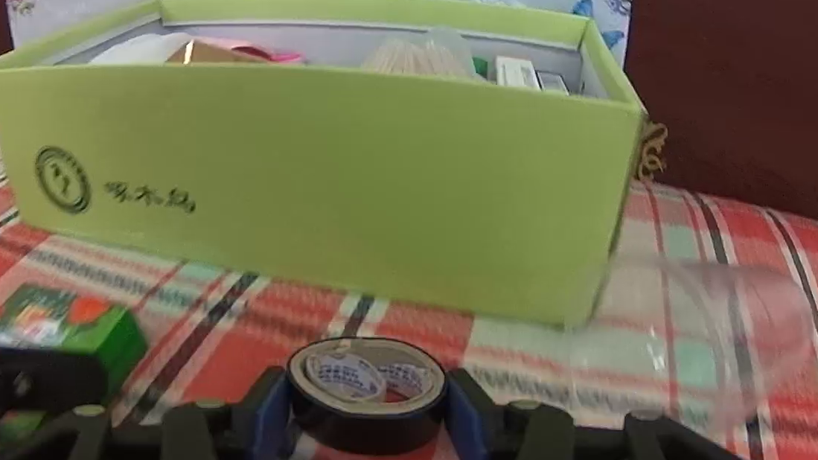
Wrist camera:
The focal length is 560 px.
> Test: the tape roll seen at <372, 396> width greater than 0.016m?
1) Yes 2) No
1) Yes
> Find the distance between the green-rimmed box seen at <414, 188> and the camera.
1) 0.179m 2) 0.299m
1) 0.179m
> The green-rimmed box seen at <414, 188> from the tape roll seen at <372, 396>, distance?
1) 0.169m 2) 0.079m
2) 0.079m
